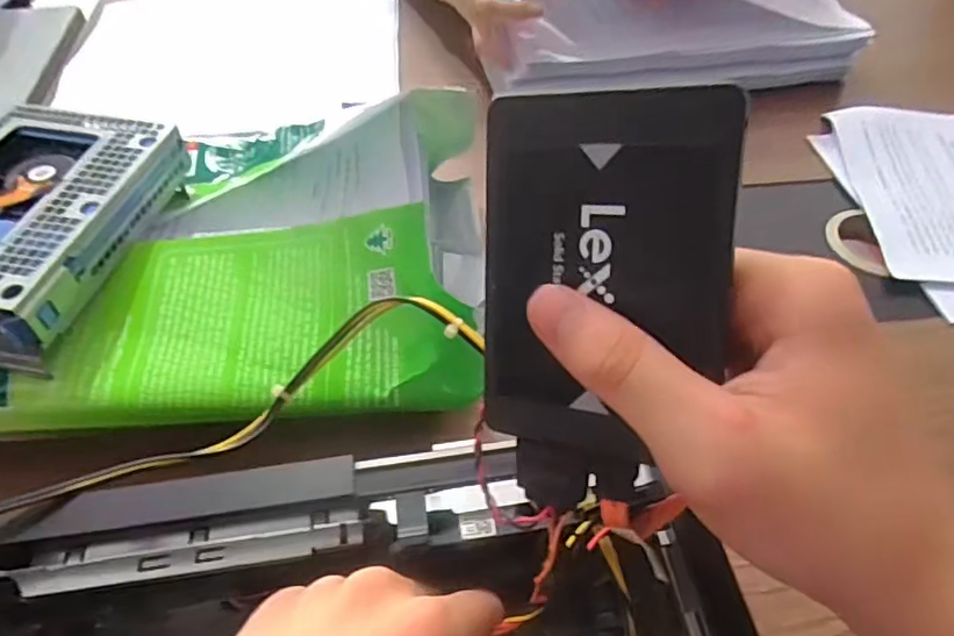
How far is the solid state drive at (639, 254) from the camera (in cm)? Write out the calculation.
Edge pixels: (619, 89), (621, 453)
Physical size ≈ 10.1 cm
Size in the image = √((621 − 619)² + (453 − 89)²) = 364 px
Focal length ≈ 660 px
Depth = focal length × physical size ÷ size in the image = 660 × 10.1 ÷ 364 = 18.3 cm
